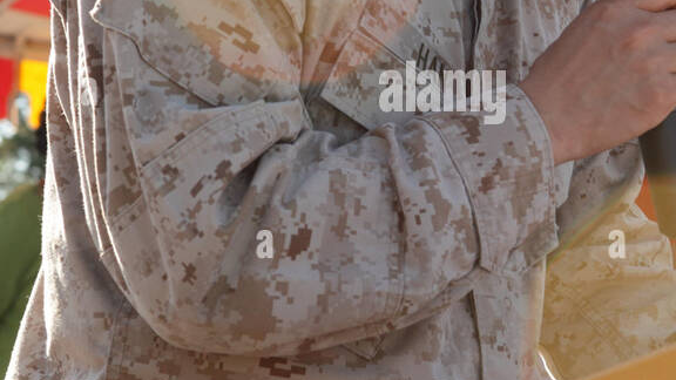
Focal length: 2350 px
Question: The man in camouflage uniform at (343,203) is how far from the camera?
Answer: I'd say 115.7 centimeters.

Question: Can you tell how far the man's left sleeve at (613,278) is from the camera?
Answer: 142.4 centimeters, roughly.

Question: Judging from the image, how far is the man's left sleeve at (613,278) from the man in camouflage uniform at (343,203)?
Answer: Just about 31.2 centimeters.

